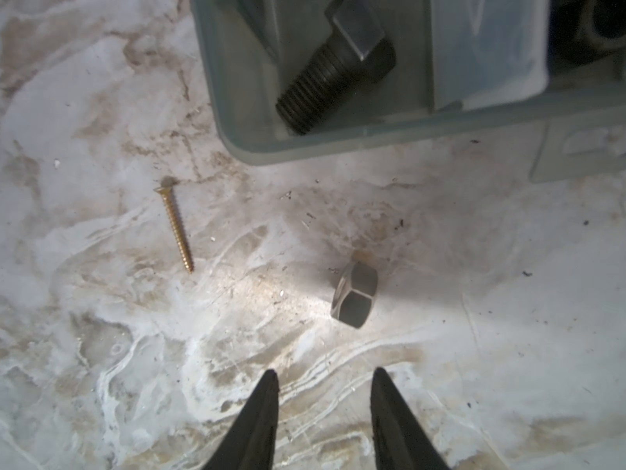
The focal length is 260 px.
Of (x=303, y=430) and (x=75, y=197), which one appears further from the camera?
(x=303, y=430)

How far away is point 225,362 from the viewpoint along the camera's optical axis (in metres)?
0.14

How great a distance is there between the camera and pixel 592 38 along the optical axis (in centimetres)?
7.9

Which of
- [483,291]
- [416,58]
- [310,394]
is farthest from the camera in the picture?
[310,394]

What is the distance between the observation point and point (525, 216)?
0.11 m

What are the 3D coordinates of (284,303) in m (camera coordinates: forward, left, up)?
(0.130, 0.014, -0.031)

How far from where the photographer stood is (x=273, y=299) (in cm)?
13.0

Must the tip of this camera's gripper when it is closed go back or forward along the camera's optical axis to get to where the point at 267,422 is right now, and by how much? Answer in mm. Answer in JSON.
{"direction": "back", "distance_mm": 19}

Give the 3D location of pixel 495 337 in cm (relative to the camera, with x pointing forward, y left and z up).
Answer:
(12.2, -8.7, -4.6)

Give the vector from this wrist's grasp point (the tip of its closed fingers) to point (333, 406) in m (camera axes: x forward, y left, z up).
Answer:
(0.048, -0.008, -0.037)

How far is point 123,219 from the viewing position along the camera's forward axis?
0.422 feet

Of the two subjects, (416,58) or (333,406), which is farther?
(333,406)

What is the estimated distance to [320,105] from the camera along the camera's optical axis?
90 mm

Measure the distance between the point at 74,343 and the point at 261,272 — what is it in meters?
0.12

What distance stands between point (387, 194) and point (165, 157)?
9.8 centimetres

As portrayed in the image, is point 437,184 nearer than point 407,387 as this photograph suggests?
Yes

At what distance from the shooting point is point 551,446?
0.440 feet

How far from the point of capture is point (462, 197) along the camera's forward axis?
0.11m

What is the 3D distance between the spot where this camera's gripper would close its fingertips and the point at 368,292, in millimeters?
35

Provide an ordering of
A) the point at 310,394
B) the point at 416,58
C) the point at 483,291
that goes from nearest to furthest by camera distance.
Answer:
the point at 416,58 < the point at 483,291 < the point at 310,394

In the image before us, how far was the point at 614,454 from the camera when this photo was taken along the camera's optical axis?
0.13 meters

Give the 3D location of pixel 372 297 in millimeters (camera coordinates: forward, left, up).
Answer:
(99, -23, -22)

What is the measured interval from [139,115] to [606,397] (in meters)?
0.25

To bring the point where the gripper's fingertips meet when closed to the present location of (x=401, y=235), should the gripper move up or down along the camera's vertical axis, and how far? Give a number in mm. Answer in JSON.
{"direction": "up", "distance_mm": 50}

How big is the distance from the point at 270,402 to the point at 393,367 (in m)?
0.08

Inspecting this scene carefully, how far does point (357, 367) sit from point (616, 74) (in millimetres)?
154

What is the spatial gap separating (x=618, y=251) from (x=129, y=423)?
264mm
